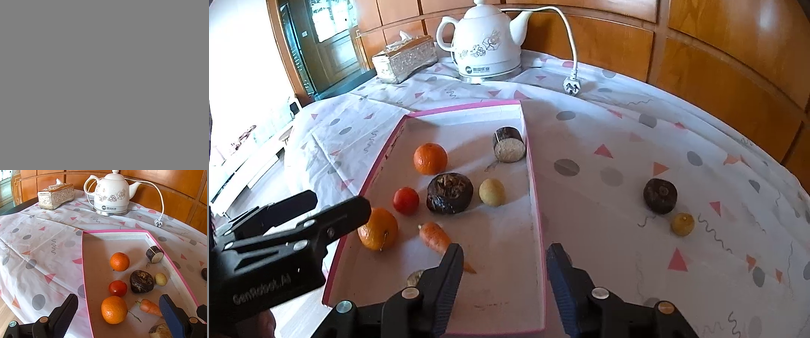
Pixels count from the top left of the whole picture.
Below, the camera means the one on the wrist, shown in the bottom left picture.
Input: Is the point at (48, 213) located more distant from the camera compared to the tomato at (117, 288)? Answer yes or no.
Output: Yes.
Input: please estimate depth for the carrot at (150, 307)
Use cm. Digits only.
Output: 16
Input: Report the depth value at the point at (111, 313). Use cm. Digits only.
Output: 14
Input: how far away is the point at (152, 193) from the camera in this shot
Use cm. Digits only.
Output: 46
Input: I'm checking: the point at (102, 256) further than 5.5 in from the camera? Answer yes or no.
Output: Yes.
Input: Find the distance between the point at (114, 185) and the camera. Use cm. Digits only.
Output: 39
